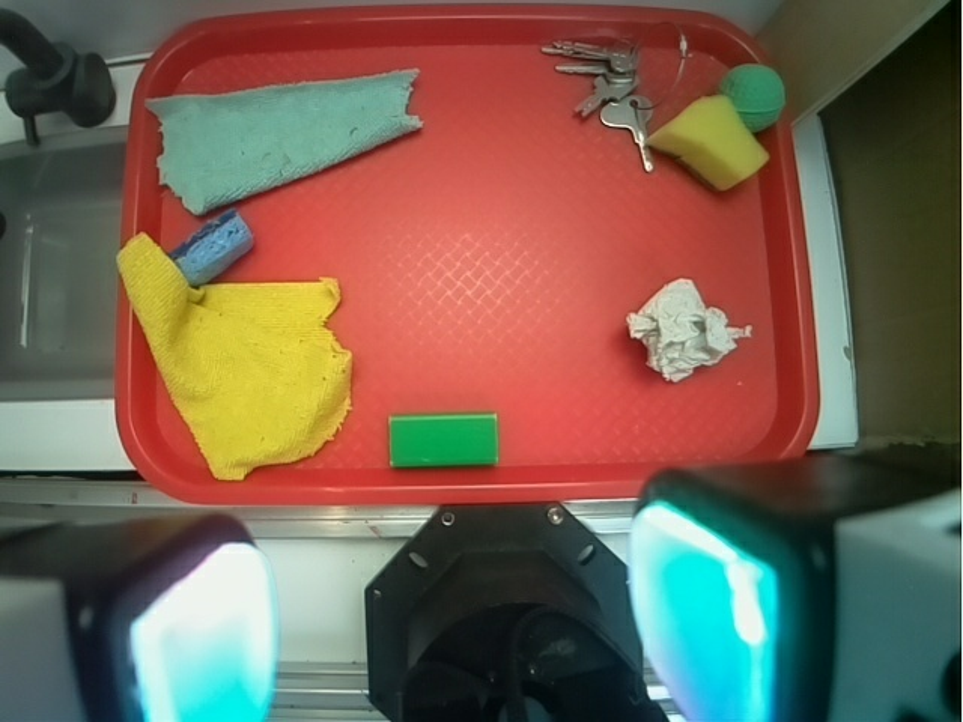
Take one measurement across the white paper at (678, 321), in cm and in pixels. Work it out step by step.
Real span ≈ 5.3 cm
Edges: (654, 293), (715, 364)
Span in the image = √((715 - 654)² + (364 - 293)²) = 94 px
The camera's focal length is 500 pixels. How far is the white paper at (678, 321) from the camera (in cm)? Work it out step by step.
Depth = focal length · real span / span in the image = 500 · 5.3 / 94 = 28.2 cm
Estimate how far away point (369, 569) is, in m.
0.286
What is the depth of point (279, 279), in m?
0.298
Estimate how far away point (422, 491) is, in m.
0.276
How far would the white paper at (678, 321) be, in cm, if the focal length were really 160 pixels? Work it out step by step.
Depth = focal length · real span / span in the image = 160 · 5.3 / 94 = 9.0 cm
